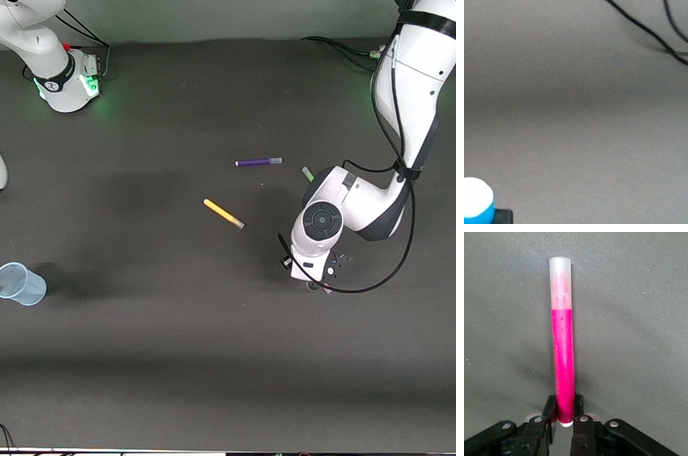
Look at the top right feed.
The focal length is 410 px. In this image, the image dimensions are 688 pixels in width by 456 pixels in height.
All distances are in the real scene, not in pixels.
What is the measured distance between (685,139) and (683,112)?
0.03 m

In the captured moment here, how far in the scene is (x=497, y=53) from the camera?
1.314 feet

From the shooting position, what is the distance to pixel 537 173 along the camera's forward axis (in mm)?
384

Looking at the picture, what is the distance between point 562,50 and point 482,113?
10.3 cm

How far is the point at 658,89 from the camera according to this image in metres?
0.43

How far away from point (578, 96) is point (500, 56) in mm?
86

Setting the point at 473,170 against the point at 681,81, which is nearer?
the point at 473,170

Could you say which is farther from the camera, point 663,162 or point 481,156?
point 663,162

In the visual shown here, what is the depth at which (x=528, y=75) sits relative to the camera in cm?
40.4

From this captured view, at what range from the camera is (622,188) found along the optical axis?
1.317 ft

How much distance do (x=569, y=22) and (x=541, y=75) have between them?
6.4 cm

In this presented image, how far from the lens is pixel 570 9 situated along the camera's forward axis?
43.1 cm

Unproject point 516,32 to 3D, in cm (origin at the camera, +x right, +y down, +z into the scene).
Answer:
(-5.9, -8.0, 41.0)

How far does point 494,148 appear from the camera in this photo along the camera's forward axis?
1.245 feet

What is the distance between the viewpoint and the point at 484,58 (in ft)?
1.30

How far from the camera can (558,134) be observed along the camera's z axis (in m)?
0.40

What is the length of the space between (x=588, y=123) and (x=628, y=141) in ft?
0.14

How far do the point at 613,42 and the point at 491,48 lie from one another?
126mm

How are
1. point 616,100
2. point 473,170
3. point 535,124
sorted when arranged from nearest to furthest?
point 473,170 → point 535,124 → point 616,100

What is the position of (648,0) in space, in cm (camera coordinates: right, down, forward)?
(7.4, -11.8, 45.5)

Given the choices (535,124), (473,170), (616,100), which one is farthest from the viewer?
(616,100)

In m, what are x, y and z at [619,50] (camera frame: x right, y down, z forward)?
(0.042, -0.063, 0.433)
